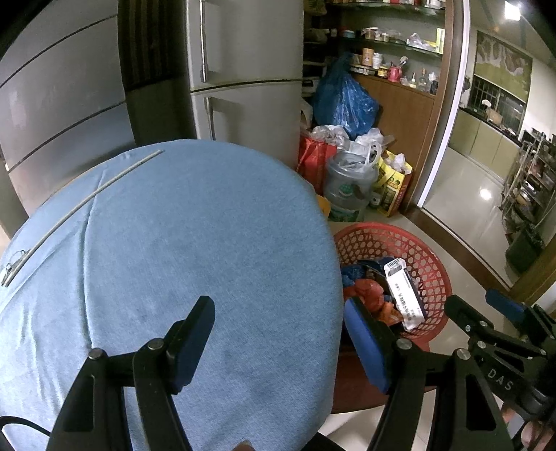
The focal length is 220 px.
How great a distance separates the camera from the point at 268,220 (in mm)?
325

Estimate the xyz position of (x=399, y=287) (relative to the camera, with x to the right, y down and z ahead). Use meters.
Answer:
(0.203, 0.101, 0.323)

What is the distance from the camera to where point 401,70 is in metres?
0.956

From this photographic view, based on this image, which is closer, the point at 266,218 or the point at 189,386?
the point at 189,386

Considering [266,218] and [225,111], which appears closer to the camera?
[266,218]

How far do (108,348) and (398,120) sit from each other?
4.902 ft

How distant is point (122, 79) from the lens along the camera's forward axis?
0.481 m

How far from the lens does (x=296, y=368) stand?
17.4 centimetres

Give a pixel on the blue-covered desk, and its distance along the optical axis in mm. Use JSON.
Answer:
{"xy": [177, 239], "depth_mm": 294}

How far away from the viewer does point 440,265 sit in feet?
1.084

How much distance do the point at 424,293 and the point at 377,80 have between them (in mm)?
1287

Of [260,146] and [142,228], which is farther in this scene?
[260,146]

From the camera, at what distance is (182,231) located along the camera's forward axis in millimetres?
308

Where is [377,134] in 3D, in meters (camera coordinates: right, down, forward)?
(0.596, -0.562, 1.178)

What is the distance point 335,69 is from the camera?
112.7cm

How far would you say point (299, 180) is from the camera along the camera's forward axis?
41.2 centimetres

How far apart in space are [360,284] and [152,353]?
302mm
